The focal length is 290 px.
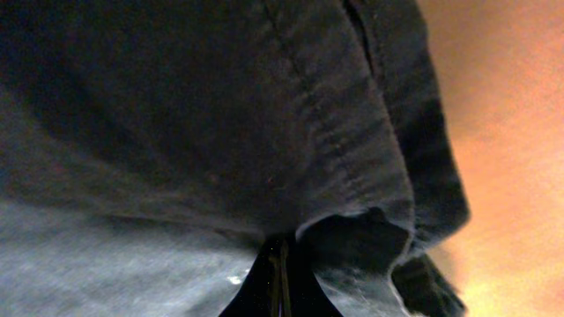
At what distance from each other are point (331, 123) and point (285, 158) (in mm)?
17

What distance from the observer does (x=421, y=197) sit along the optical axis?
0.09 metres

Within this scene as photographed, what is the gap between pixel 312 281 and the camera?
0.07 m

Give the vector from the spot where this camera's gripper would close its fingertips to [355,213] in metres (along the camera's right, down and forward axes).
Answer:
(0.026, -0.016, 0.001)

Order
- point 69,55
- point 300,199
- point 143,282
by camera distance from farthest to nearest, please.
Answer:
1. point 143,282
2. point 300,199
3. point 69,55

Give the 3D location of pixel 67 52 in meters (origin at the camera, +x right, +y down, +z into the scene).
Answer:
(-0.050, -0.025, 0.066)

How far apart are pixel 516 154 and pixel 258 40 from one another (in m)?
0.08

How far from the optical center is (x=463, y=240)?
0.344 feet

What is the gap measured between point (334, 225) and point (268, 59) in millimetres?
63

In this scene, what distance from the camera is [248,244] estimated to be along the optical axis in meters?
0.10

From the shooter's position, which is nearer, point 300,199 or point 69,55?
point 69,55

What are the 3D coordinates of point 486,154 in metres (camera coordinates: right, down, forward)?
(0.062, -0.001, 0.085)

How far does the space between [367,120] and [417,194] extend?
32 millimetres

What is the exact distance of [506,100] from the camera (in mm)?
76

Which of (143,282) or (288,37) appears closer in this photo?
(288,37)

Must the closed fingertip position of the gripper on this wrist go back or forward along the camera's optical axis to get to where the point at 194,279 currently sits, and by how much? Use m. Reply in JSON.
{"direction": "forward", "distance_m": 0.019}

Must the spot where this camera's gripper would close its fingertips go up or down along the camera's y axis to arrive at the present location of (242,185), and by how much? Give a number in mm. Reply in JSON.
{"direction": "up", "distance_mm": 26}

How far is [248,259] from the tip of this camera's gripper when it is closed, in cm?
1.7

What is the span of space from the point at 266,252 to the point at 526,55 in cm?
8.5

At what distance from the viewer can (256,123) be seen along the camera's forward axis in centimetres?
7.9

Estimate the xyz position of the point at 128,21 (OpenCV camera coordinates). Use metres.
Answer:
(-0.033, -0.030, 0.062)

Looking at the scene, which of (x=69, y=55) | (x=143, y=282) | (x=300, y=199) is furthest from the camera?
(x=143, y=282)

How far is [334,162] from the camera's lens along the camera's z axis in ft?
0.28

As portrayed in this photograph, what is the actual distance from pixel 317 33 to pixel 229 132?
3.4 cm

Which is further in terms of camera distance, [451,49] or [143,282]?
[143,282]

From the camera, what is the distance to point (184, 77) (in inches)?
2.77

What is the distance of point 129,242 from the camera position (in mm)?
102
